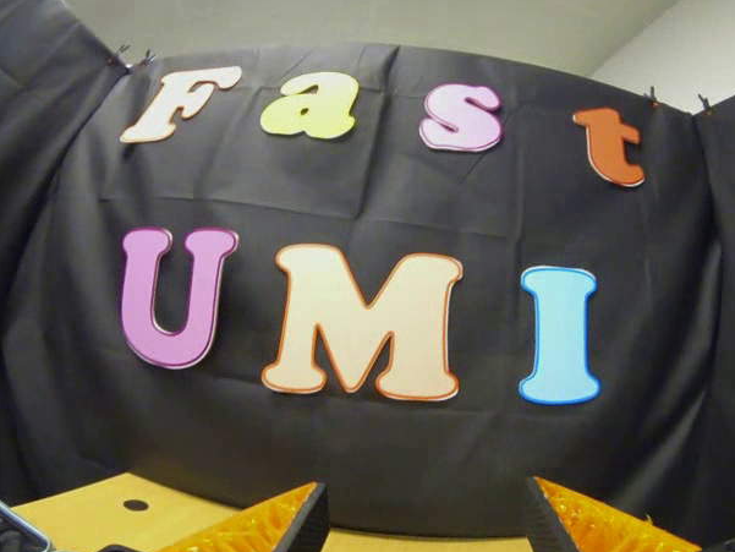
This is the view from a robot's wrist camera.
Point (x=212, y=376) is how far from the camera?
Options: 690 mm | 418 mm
690 mm
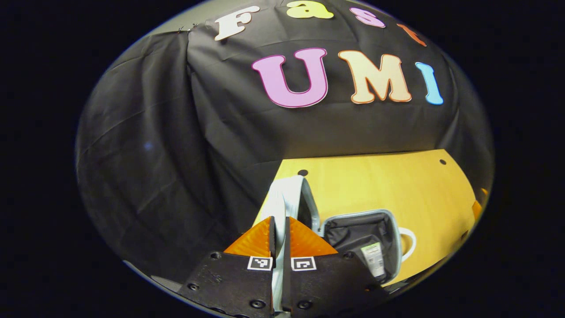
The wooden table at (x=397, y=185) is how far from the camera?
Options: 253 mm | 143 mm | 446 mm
446 mm
